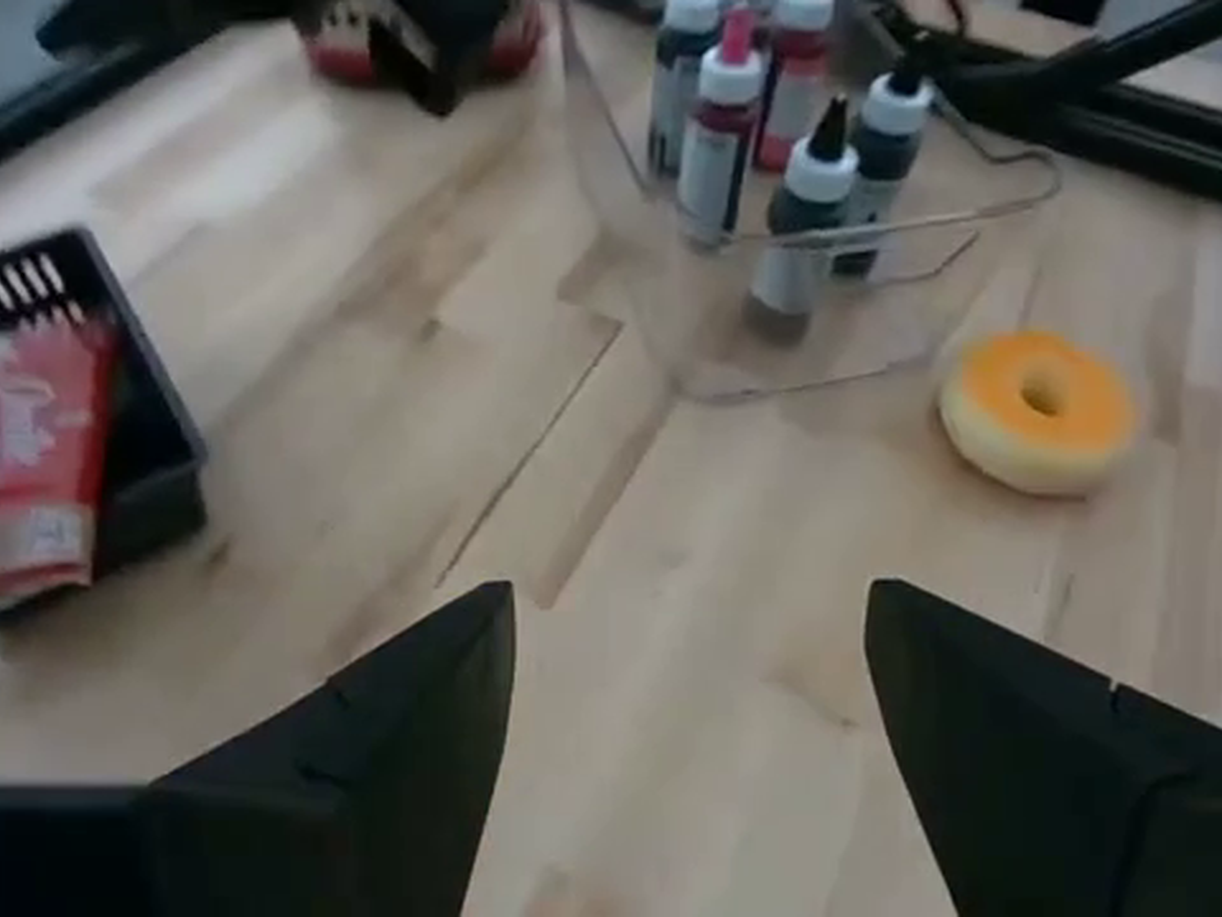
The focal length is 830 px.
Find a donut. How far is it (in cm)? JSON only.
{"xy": [1037, 408], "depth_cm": 38.0}
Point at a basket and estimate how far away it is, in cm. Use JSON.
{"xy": [42, 281], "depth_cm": 35.7}
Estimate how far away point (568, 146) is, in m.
0.494
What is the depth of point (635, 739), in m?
0.296
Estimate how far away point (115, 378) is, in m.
0.327
